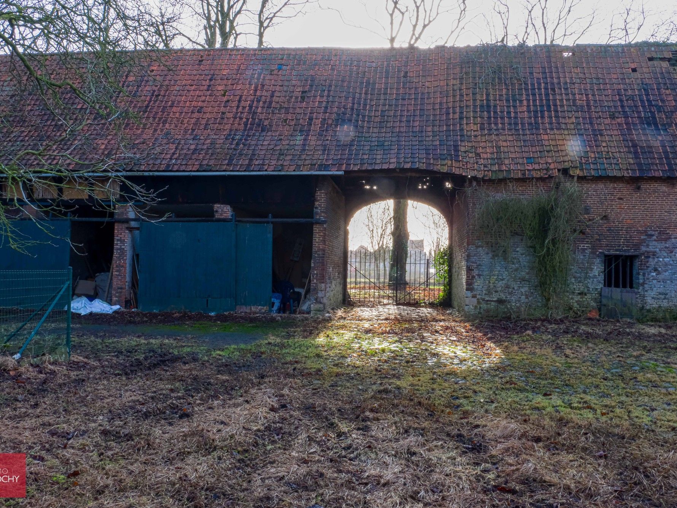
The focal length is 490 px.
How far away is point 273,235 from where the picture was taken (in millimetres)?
16902

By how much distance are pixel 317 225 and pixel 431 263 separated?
12.2 metres

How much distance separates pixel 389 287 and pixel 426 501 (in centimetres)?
2005

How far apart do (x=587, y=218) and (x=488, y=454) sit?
961 centimetres

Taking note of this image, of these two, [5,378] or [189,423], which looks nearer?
[189,423]

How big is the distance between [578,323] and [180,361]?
8677 mm

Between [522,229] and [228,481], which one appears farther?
[522,229]

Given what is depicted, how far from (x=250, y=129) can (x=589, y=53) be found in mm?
10046

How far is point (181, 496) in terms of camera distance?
10.3 ft

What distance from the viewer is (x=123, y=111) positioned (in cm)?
851

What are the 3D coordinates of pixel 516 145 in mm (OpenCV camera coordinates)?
(4481, -2734, 12176)

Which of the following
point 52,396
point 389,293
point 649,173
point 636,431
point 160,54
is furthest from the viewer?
point 389,293

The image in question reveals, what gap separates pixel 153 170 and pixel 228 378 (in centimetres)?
727

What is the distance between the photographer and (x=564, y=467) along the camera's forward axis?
3510 mm

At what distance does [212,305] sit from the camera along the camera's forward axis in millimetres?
12102

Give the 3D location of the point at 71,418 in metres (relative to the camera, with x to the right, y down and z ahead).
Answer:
(-2.42, 1.50, 4.49)

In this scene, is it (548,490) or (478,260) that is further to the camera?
(478,260)

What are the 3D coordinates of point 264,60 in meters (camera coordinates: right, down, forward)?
(-2.22, -5.87, 14.85)

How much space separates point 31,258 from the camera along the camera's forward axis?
12.7 meters

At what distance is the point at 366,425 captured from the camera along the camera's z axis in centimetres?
439

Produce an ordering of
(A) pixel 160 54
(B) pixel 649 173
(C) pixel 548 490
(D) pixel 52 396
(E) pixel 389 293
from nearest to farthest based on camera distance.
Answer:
(C) pixel 548 490
(D) pixel 52 396
(B) pixel 649 173
(A) pixel 160 54
(E) pixel 389 293

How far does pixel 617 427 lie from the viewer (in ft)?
14.2

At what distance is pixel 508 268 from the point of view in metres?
12.0
